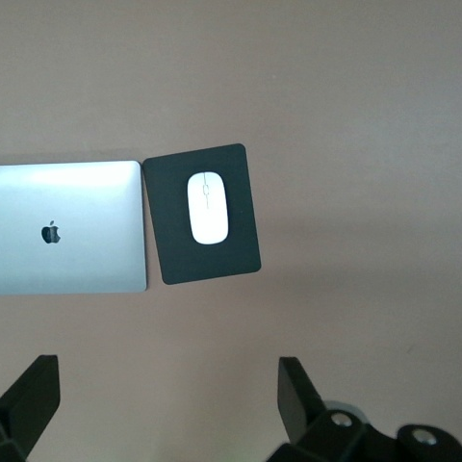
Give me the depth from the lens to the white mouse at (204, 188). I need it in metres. 0.577 metres
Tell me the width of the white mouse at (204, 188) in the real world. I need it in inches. 2.3 inches
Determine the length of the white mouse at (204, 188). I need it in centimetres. 11.2 centimetres
